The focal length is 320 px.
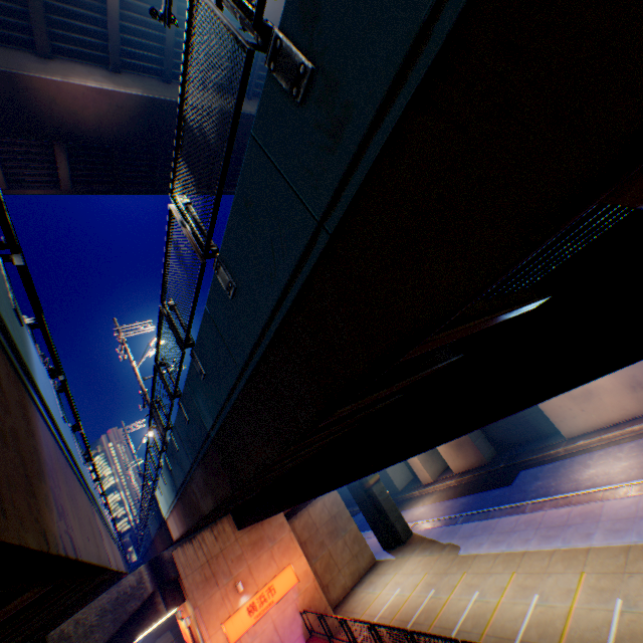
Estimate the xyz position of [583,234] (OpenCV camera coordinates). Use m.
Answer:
(2.91, -0.97, 3.58)

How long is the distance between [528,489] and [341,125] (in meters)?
26.3

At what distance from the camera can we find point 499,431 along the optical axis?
30281 millimetres

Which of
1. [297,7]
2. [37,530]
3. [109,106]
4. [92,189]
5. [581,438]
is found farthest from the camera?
[581,438]

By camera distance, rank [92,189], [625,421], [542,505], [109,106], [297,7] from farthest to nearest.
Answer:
[625,421] → [542,505] → [92,189] → [109,106] → [297,7]

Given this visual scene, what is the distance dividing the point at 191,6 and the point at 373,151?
262cm

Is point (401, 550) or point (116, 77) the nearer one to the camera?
point (116, 77)

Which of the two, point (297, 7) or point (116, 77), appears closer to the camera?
point (297, 7)

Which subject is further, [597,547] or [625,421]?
[625,421]

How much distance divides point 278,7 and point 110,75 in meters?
6.78

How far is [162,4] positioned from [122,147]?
5140 millimetres

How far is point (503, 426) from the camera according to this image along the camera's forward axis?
29.9 meters

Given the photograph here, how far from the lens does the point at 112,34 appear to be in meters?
11.2

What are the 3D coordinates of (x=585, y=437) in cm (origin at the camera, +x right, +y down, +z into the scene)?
(1851, 814, 2256)

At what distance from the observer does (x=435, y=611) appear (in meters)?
15.2

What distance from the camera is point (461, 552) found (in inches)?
726

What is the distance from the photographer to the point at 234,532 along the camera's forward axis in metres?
19.4

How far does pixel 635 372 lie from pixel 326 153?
27.3 metres

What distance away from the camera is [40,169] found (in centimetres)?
1377

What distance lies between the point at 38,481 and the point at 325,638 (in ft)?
72.8

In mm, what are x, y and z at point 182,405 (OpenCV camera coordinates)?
(-3393, 2046, 7840)

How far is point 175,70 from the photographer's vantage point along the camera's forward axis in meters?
13.3

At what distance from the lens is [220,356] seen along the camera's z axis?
5.18 meters
